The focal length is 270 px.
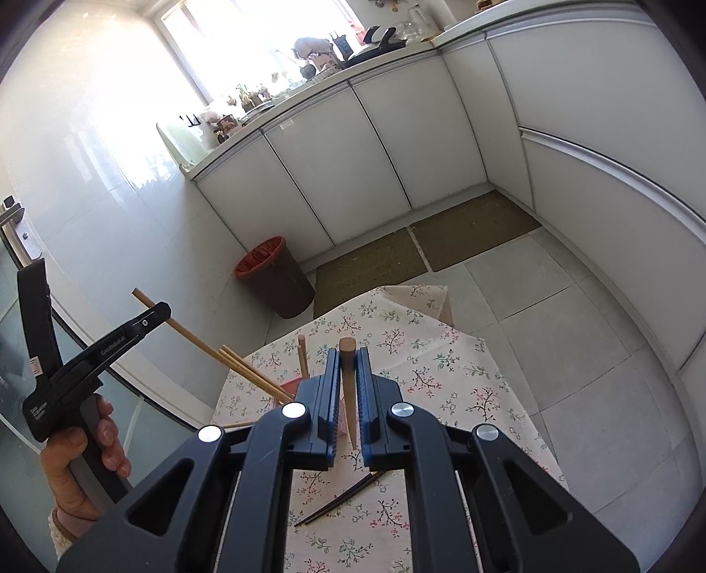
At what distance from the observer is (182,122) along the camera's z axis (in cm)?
101.7

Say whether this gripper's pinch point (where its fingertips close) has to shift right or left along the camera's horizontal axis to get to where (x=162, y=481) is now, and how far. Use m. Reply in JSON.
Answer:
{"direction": "left", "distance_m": 0.048}

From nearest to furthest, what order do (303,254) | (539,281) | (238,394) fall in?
(238,394) < (539,281) < (303,254)

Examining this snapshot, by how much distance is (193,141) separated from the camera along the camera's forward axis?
1.07 m

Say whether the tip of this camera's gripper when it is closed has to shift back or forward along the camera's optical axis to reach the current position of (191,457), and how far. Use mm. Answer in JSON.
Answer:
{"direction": "back", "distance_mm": 77}

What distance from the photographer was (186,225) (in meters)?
0.93

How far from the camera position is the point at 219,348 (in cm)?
88.5

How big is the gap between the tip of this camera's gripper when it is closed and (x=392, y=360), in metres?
0.35

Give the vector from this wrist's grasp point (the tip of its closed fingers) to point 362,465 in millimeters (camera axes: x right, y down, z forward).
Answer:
(19, 222, 215)

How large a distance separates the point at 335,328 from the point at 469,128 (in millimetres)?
1004

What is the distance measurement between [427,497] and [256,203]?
1246 millimetres

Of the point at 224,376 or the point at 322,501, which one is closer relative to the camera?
the point at 322,501

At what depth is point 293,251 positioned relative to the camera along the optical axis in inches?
51.18

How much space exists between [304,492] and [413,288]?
0.48 meters

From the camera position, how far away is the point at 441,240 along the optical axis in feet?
3.50

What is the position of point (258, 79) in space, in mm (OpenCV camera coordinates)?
(-547, -1299, 1219)

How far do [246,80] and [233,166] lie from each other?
0.81 metres

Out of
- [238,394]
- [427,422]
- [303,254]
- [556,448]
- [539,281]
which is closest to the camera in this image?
[427,422]

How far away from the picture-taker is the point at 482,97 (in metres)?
0.68

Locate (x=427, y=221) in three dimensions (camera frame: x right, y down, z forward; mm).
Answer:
(373, -329, 1214)

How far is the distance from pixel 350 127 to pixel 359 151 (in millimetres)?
112

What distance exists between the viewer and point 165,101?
900 mm

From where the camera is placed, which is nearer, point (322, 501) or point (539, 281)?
point (322, 501)

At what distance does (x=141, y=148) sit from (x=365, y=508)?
4.271 feet

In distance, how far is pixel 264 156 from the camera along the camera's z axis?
99.4 centimetres

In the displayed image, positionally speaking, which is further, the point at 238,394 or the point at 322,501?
the point at 238,394

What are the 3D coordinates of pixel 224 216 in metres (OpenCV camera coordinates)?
(-0.584, -0.353, 1.156)
